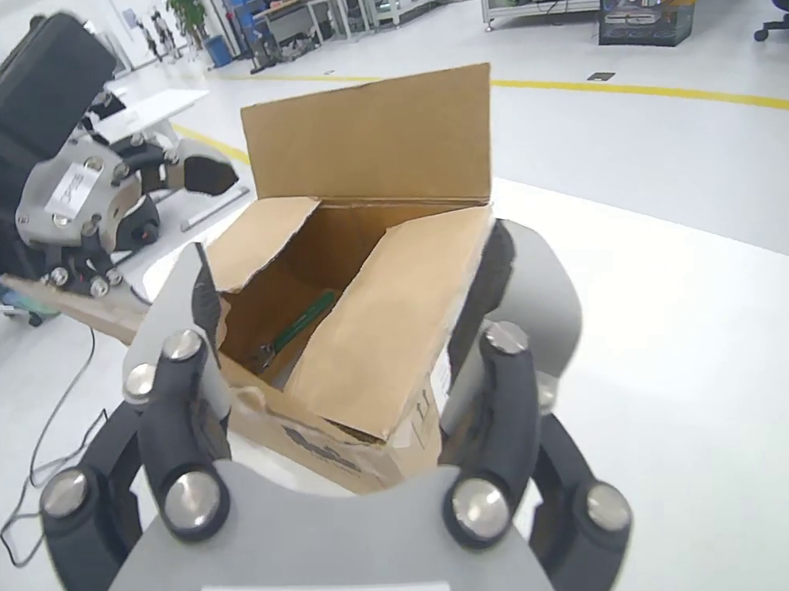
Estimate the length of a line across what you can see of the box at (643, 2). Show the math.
Physical size ≈ 50.6 cm
Edge pixels: (600, 2), (693, 3)
Size in the image = √((693 - 600)² + (3 - 2)²) = 93 px
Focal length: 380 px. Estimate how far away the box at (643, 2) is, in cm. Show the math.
Distance from the camera = focal length · physical size / size in the image = 380 · 50.6 / 93 = 206.8 cm
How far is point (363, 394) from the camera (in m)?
0.241
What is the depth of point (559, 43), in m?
2.598
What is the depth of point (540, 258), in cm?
9.5
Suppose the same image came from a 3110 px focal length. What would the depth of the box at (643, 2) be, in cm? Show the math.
Distance from the camera = focal length · physical size / size in the image = 3110 · 50.6 / 93 = 1692.1 cm
